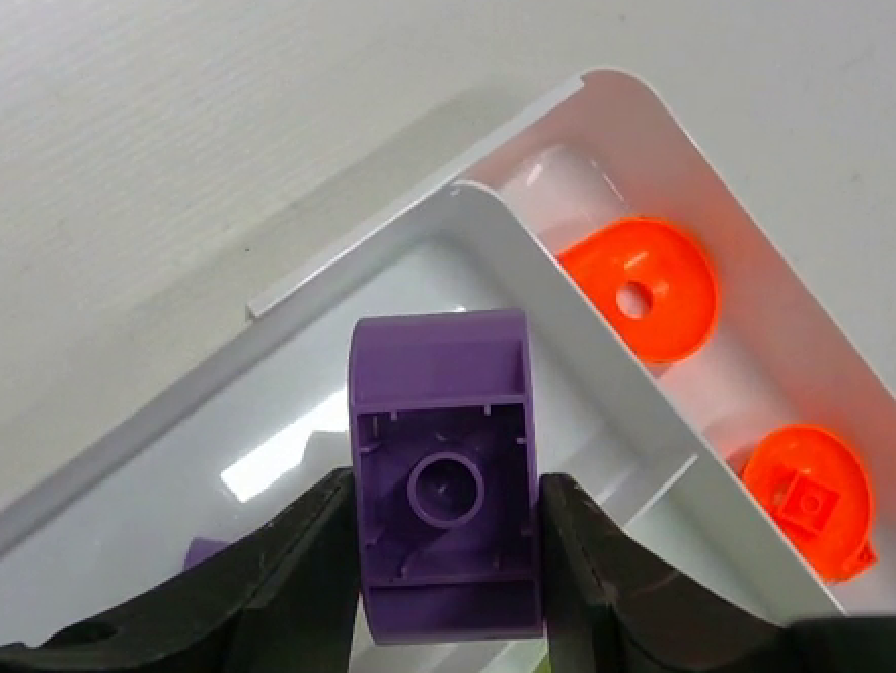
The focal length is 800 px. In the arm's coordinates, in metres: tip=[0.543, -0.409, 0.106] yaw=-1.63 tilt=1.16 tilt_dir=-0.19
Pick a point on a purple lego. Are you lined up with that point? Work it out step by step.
Purple lego: pixel (442, 432)
Going straight down, the gripper lands at: (463, 488)
Offset right in the image ≈ -0.007 m
Offset up in the image ≈ 0.009 m
Image right, in the arm's axes = (cos(yaw), sin(yaw)) = (cos(-1.63), sin(-1.63)) = (-0.059, -0.998)
Image up, in the arm's axes = (-sin(yaw), cos(yaw)) = (0.998, -0.059)
Move = offset right · image right + offset up · image up = -0.007 · (-0.059, -0.998) + 0.009 · (0.998, -0.059) = (0.009, 0.006) m
Target = tip + move = (0.543, -0.409) + (0.009, 0.006) = (0.552, -0.403) m
Distance to move = √(0.009² + 0.006²) = 0.011 m
Lined up (within 0.02 m)? 0.011 < 0.02, so yes
